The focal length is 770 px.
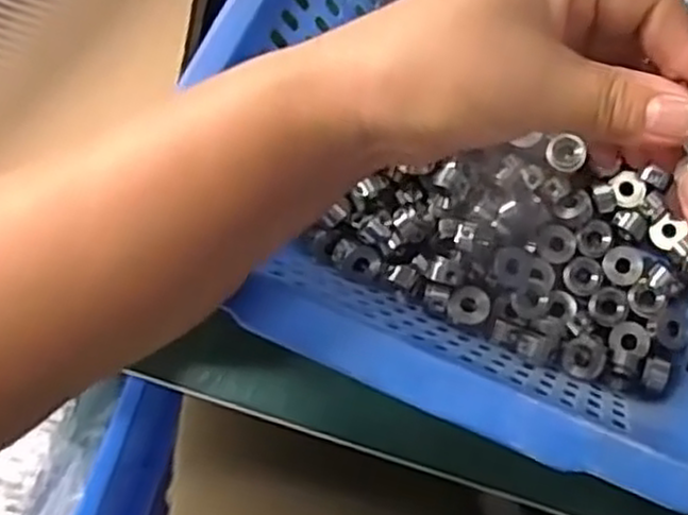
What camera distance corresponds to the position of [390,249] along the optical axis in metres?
0.374

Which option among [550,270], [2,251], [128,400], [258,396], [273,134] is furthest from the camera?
[128,400]

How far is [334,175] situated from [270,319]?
7.0cm

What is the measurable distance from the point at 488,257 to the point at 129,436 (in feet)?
1.727

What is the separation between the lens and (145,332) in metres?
0.294

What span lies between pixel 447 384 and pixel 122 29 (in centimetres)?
23.9

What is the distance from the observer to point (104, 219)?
262 millimetres

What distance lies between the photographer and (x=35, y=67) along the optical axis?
40.6cm

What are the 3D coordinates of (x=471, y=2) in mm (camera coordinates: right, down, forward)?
(39, -77, 226)

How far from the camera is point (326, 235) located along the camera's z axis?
0.394 m

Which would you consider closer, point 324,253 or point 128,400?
point 324,253

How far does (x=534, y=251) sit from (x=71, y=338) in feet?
0.677

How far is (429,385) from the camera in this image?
287mm

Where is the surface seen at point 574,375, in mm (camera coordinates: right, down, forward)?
(105, 54, 344)

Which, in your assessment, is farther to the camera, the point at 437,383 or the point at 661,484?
the point at 437,383

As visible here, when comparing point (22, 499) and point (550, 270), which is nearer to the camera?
point (550, 270)

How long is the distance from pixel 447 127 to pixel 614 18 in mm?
65

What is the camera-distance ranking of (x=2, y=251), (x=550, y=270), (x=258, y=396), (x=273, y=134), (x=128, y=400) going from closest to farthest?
1. (x=273, y=134)
2. (x=2, y=251)
3. (x=550, y=270)
4. (x=258, y=396)
5. (x=128, y=400)

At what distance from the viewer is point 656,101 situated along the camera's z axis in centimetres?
22.0

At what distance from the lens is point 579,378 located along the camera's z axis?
0.342m

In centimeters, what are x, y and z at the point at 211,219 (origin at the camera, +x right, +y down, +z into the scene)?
(-4.0, -1.3, 26.1)

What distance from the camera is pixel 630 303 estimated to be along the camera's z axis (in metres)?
0.364
